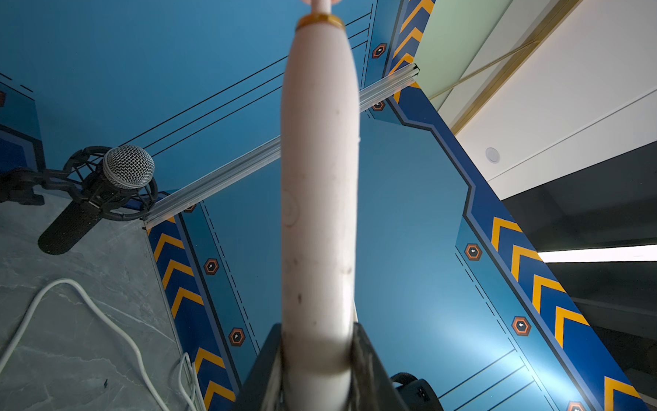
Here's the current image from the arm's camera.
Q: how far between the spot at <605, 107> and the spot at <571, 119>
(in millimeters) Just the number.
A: 151
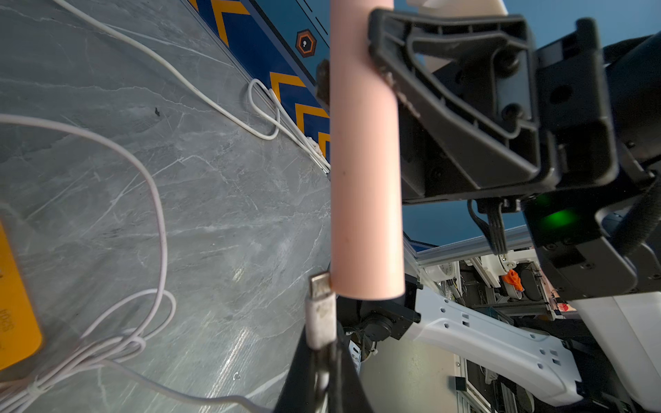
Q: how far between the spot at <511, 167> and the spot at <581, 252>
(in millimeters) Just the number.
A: 133
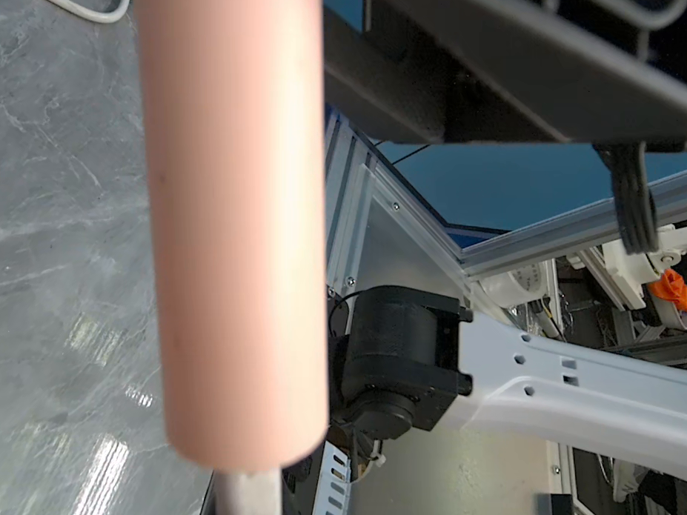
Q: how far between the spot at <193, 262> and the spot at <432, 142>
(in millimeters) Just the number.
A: 72
